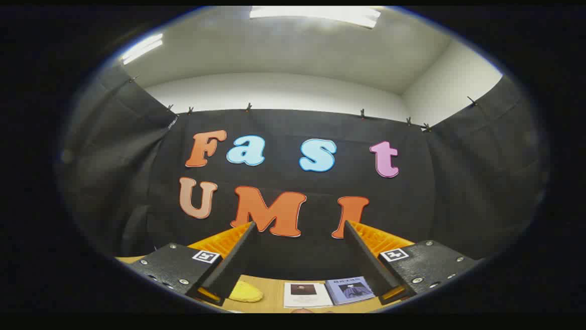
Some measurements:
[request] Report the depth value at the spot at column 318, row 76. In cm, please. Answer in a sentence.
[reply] In camera coordinates, the spot at column 318, row 76 has a depth of 209.3 cm.
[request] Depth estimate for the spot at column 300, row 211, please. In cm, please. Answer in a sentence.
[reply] Along the camera's viewing axis, the spot at column 300, row 211 is 69.2 cm out.
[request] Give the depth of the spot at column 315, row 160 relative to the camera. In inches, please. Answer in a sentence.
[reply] The camera sees the spot at column 315, row 160 at a depth of 30.1 in.
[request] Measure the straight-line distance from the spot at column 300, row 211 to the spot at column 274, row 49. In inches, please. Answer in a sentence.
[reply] The spot at column 274, row 49 lies at a distance from the spot at column 300, row 211 of about 85.6 in.
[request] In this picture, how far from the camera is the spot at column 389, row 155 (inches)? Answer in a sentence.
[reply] Relative to the camera, the spot at column 389, row 155 sits at a depth of 30.5 in.
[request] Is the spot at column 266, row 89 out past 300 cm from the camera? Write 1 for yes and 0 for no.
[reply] 0
